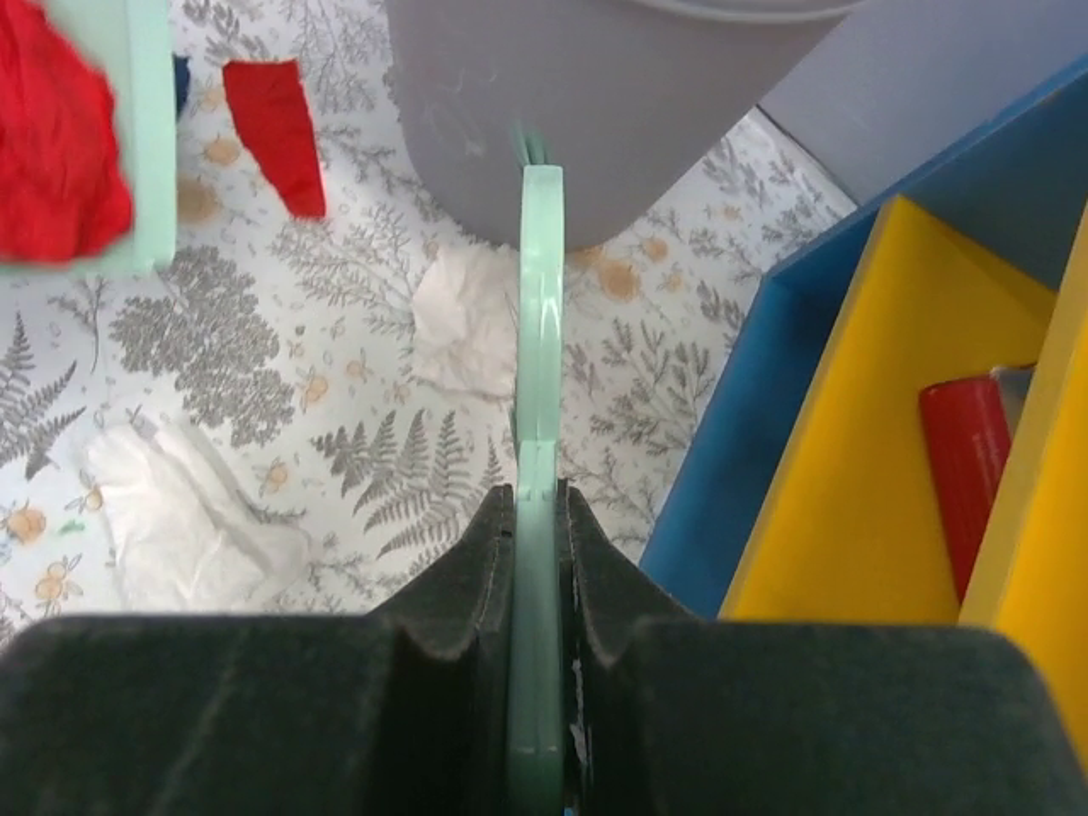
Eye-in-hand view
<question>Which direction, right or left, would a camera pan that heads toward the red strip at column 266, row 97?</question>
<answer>Left.</answer>
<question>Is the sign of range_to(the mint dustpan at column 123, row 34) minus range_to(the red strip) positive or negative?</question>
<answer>Negative.</answer>
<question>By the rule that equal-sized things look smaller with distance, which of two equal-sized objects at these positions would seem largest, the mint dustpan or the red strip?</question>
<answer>The mint dustpan.</answer>
